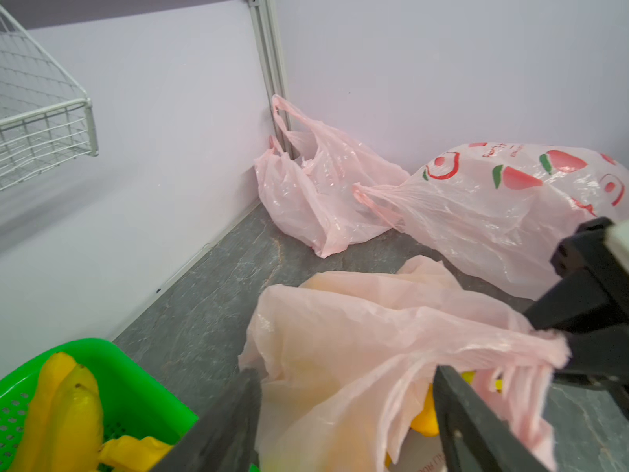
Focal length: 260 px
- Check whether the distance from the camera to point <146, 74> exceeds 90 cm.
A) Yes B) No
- B)
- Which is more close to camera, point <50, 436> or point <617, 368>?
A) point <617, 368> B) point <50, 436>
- A)
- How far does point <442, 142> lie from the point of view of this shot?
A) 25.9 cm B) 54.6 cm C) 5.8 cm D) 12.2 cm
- B)
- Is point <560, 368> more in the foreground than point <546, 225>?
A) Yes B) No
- A)
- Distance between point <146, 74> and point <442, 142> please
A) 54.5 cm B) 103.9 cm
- A)
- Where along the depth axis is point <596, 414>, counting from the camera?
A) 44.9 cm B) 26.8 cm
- B)
